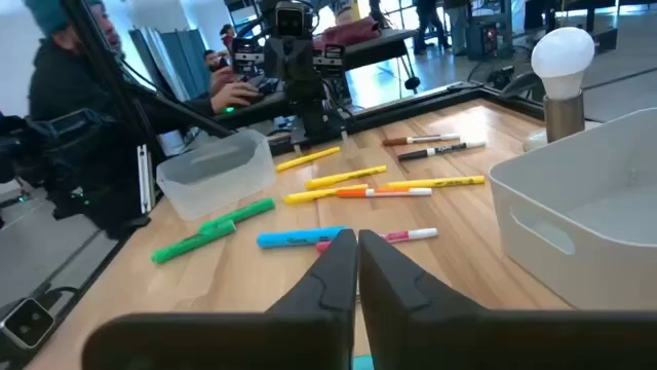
Question: A tight bounding box around the blue marker located at (304, 236) must grow to also include the orange marker located at (416, 191). Which side edge has to be pushed outward, the right or left one?
Answer: Right

Question: If a scanner read the photo column by column starting from the left, which would it reach first: the blue marker located at (304, 236) or the pink marker located at (425, 232)?
Answer: The blue marker

